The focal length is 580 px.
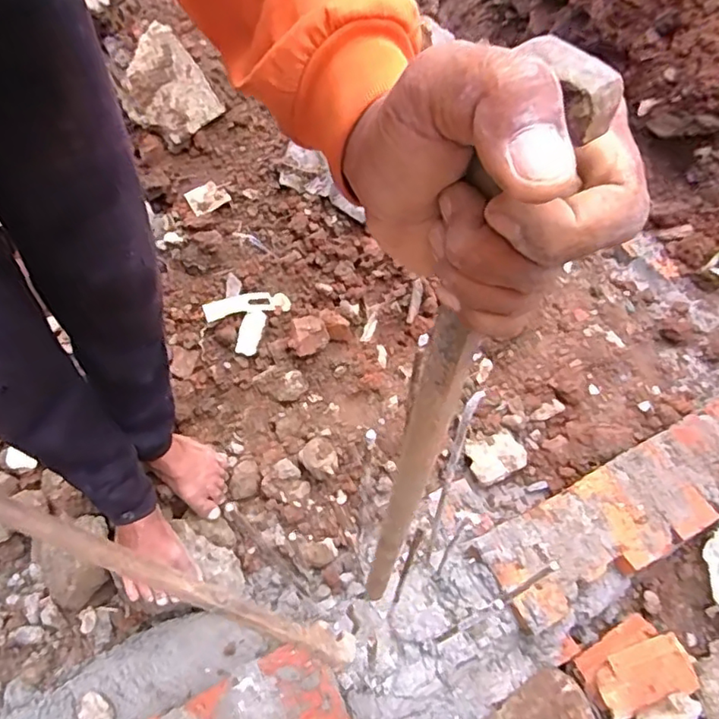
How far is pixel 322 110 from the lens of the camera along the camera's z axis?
24.7 cm

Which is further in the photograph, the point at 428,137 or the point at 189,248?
the point at 189,248

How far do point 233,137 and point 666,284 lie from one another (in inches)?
37.28

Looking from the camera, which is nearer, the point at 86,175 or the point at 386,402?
the point at 86,175

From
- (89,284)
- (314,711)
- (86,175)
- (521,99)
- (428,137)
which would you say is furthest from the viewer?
(314,711)

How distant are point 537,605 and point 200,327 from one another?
0.698 m

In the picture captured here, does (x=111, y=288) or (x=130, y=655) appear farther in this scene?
(x=130, y=655)

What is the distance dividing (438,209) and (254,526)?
33.31 inches

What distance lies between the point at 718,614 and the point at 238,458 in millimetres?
799

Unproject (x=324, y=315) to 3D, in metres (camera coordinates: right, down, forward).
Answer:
(-0.068, -0.077, 1.057)

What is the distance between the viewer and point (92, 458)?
75.0 centimetres

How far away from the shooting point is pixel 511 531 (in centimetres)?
91.3

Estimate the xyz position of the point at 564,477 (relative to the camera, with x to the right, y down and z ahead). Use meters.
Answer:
(0.355, 0.209, 1.041)

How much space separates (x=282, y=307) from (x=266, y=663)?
585 millimetres

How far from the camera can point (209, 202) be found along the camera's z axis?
1053mm

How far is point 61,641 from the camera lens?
88.3 centimetres

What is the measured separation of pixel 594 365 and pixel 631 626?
0.478 meters

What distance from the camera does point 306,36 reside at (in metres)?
0.238

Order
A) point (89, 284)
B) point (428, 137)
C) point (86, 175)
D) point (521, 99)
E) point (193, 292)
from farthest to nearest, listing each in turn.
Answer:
point (193, 292)
point (89, 284)
point (86, 175)
point (428, 137)
point (521, 99)

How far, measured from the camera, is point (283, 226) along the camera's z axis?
1088 mm

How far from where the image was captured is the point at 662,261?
133.5 cm

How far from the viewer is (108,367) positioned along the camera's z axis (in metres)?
0.711

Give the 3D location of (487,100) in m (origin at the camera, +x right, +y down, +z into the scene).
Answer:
(0.033, -0.067, 0.161)
